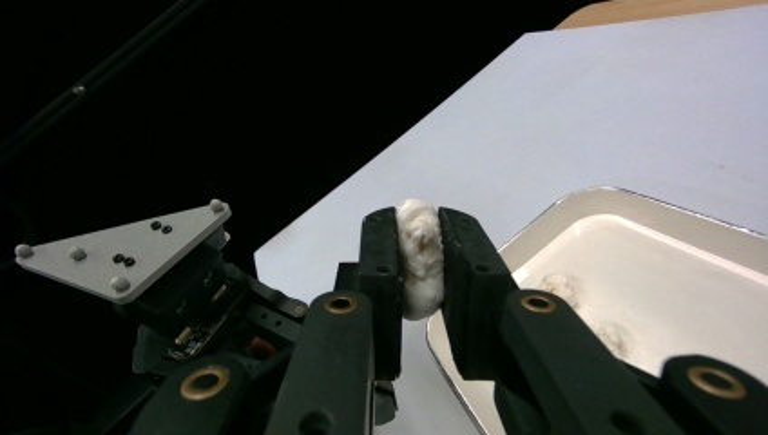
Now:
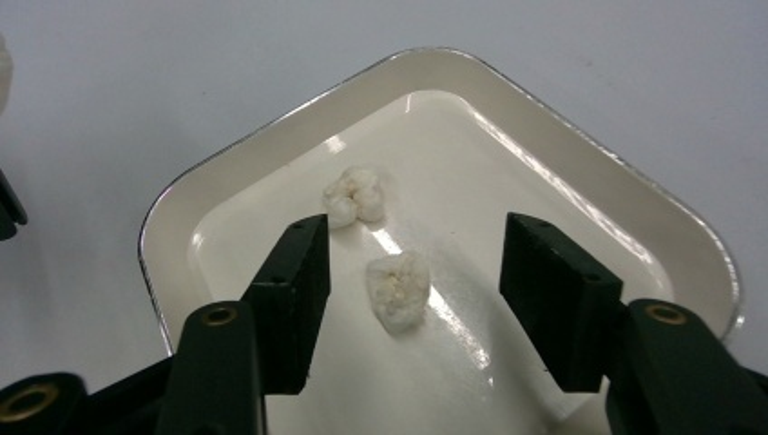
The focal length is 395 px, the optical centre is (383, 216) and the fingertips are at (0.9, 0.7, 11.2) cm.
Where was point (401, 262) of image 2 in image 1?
[596, 328]
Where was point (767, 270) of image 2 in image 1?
out of view
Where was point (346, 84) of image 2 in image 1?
[530, 226]
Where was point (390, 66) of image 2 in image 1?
[558, 207]
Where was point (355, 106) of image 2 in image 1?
[540, 237]
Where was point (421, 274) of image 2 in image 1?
[613, 334]
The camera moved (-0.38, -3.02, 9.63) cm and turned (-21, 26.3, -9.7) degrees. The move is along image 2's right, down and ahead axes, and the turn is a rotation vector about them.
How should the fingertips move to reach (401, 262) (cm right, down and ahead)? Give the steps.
Match in image 1: (596, 328)
Lens distortion: small
With the camera's turn undone = (596, 328) rotated by (21, -26.3, 9.7) degrees = (386, 189)
Disparity in y = 189 - 262 = -73 px
Pixels from centre = 189 - 216 = -27 px
Depth = (focal length * move down - pixels from centre * move ahead) / disparity = (395 * (-3.02) - (-27) * 9.63) / (-73) = (-1192.9 - (-260.01)) / (-73) = -932.89 / (-73) = 12.8 cm
Right of the camera = (x - centre x) * depth / focal length = (401 - 383) * 12.8 / 395 = 0.6 cm
Down from the camera = (y - centre y) * depth / focal length = (262 - 216) * 12.8 / 395 = 1.5 cm
From the fingertips = (right, down, depth) - fingertips = (0.6, 1.5, 12.8) - (0.9, 0.7, 11.2) = (-0.3, 0.8, 1.6) cm
Would the fingertips close on that exact spot? maybe
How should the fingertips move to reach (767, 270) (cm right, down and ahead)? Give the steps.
Match in image 1: out of view, so can't triangulate
Depth by eye ~ 12.2 cm
Right of the camera = (x - centre x) * depth / focal length = (767 - 383) * 12.2 / 395 = 11.9 cm
Down from the camera = (y - centre y) * depth / focal length = (270 - 216) * 12.2 / 395 = 1.7 cm
From the fingertips = (right, down, depth) - fingertips = (11.9, 1.7, 12.2) - (0.9, 0.7, 11.2) = (11.0, 1.0, 1.0) cm
Would the fingertips close on that exact spot? no
